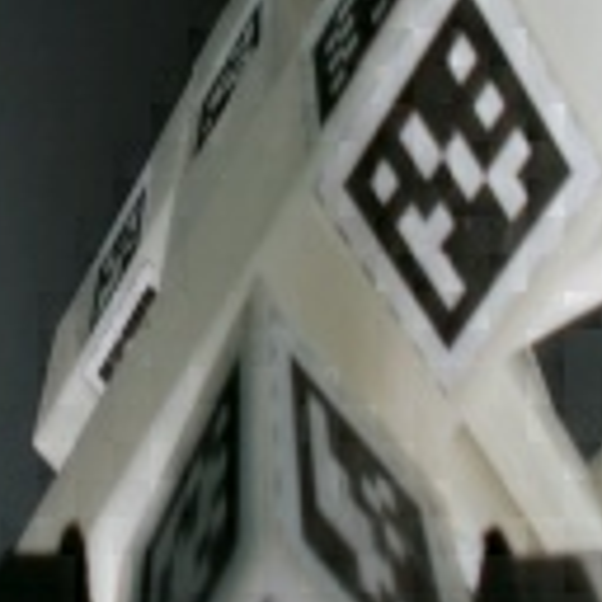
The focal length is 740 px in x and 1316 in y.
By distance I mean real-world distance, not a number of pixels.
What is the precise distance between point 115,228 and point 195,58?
3.3 centimetres

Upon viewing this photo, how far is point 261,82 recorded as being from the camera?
12.6cm

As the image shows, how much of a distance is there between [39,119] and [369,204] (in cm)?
12.3

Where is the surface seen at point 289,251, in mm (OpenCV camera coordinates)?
(-1, -3, 84)

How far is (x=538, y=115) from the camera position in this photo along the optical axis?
8.9 cm

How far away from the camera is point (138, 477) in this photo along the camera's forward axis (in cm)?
9.5

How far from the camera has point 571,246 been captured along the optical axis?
9.4 cm

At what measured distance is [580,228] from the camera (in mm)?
93

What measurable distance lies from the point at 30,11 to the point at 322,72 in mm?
110

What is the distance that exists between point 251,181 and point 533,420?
4.2 cm

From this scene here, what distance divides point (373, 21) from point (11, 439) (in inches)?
6.21

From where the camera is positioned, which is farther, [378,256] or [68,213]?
[68,213]

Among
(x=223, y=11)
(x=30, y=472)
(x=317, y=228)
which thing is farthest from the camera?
(x=30, y=472)

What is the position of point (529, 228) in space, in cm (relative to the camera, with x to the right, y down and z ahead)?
(2.8, -0.5, 9.3)

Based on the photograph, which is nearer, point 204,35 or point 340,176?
point 340,176

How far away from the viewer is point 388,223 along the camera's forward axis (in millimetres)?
93

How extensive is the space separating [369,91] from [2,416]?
15.6 cm

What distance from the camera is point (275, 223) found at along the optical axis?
3.36 inches

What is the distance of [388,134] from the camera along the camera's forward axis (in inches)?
3.52

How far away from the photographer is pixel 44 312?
0.20m

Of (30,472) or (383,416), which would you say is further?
(30,472)

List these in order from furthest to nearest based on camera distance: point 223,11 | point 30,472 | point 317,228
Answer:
1. point 30,472
2. point 223,11
3. point 317,228

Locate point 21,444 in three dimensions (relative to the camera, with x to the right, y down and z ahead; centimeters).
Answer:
(-8.1, 2.4, 21.2)
